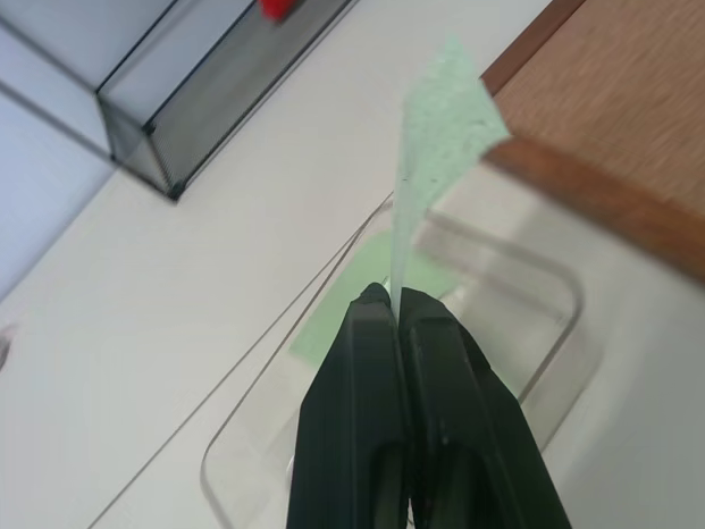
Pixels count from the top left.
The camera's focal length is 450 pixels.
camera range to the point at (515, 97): 24.7 centimetres
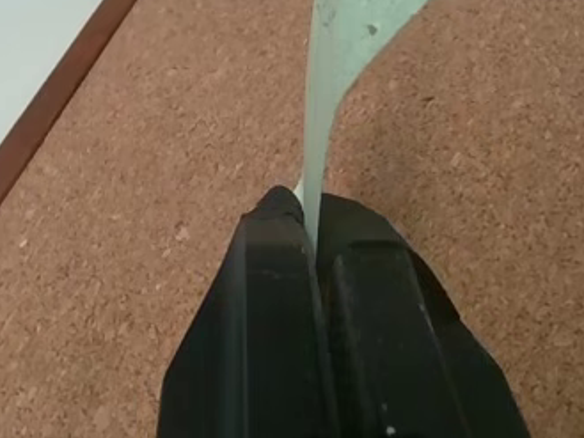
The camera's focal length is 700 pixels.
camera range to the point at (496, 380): 6.7 centimetres
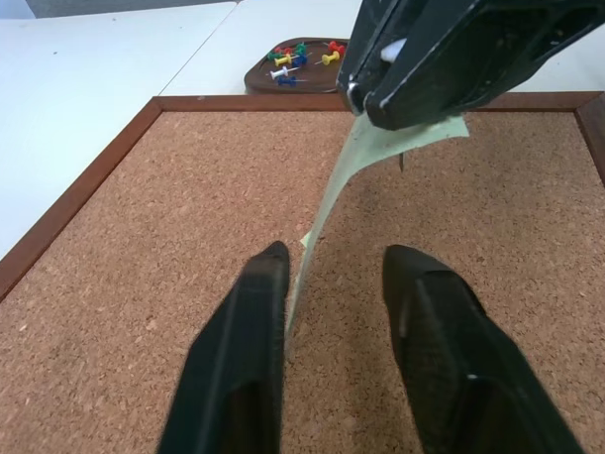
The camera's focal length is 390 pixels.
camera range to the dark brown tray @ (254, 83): 28.7 centimetres
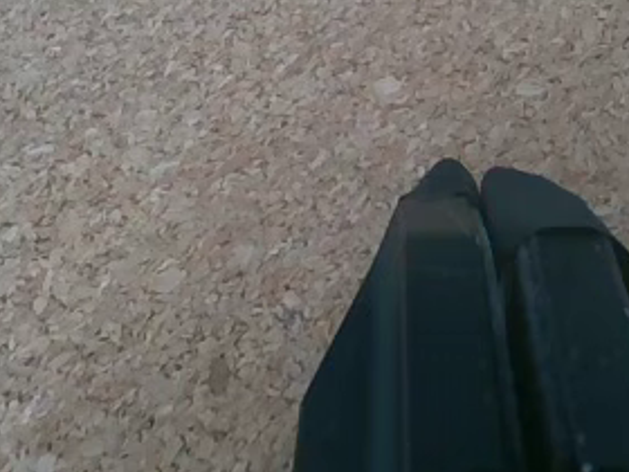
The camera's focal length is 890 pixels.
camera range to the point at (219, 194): 11.7 centimetres
